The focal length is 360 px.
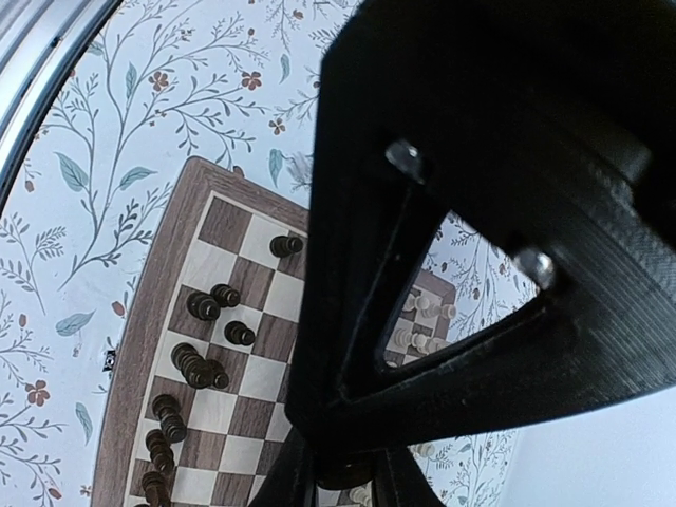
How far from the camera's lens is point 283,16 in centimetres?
29.0

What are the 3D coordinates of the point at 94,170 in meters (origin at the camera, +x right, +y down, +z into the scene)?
(-0.165, -0.054, 0.200)

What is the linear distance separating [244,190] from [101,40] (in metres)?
0.17

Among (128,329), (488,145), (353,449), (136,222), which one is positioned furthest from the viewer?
(136,222)

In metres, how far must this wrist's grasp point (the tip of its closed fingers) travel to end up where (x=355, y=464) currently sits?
0.02

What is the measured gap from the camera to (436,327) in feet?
1.13

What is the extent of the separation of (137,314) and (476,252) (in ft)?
1.26

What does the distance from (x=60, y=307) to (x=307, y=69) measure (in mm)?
281

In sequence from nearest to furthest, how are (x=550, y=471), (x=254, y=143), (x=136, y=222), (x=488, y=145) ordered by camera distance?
1. (x=488, y=145)
2. (x=136, y=222)
3. (x=254, y=143)
4. (x=550, y=471)

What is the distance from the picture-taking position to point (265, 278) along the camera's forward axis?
0.802 feet

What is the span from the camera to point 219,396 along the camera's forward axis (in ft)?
0.72

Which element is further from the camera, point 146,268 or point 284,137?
point 284,137

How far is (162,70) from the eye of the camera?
0.23 m

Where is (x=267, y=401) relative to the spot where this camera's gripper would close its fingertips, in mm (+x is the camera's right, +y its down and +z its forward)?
(-53, 55, 146)

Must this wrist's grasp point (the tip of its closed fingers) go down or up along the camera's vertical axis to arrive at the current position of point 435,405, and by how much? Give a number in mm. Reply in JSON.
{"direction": "up", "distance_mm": 28}

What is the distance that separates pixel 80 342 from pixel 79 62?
0.20m

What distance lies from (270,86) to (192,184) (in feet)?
0.40

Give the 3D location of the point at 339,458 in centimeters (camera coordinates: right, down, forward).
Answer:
(0.0, 4.7, 7.3)

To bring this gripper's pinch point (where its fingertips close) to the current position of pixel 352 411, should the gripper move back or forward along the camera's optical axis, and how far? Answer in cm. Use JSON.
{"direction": "back", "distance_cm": 2.9}

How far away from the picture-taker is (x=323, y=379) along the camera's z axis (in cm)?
6.7

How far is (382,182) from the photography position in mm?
54

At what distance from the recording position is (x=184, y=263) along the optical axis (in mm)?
213

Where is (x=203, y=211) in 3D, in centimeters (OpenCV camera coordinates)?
(-8.9, -2.6, 22.2)

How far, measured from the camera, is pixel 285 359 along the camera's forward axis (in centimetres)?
24.9

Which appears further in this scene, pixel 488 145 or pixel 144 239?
pixel 144 239

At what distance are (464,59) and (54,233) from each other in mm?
249

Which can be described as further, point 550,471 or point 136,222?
point 550,471
